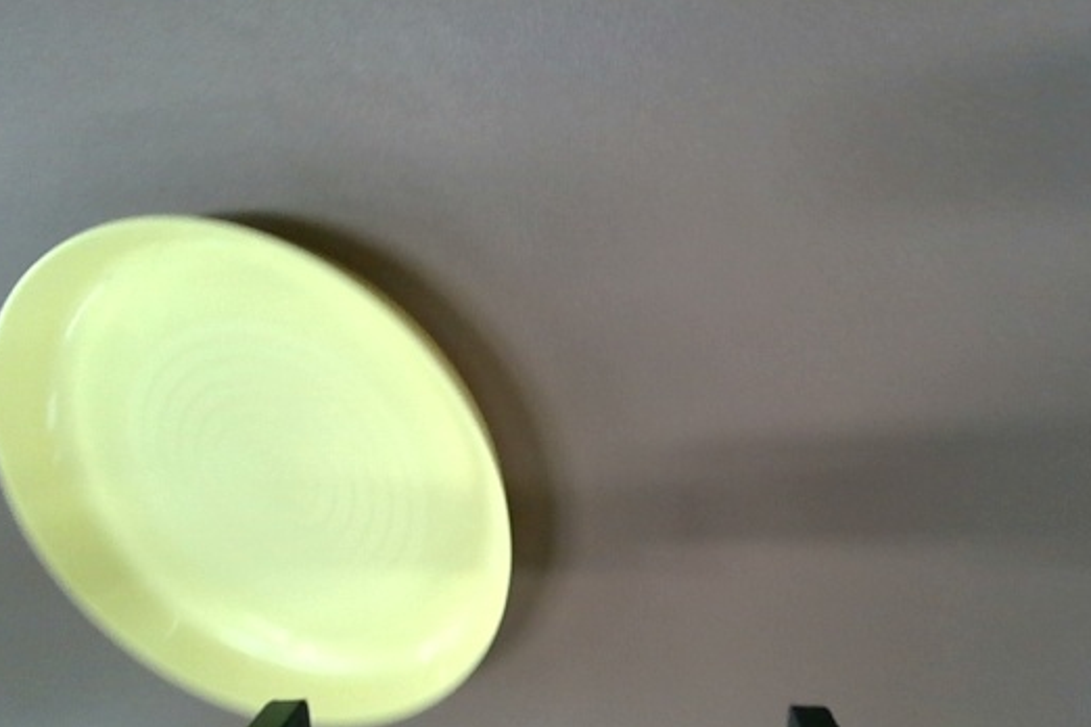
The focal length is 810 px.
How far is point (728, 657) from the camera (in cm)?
27.0
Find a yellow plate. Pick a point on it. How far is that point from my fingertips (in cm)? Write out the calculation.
Where the fingertips would meet: pixel (558, 725), depth: about 16.4 cm
Yellow plate: pixel (245, 460), depth: about 27.1 cm
Forward = object depth - fingertip depth = 27.1 - 16.4 = 10.7 cm
Right of the fingertips: about -11.2 cm
Down from the fingertips: about -5.0 cm
Distance = sqrt(forward^2 + right^2 + down^2) = sqrt(10.7^2 + (-11.2)^2 + (-5.0)^2) = 16.3 cm
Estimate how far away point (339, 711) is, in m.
0.295
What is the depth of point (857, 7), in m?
0.183
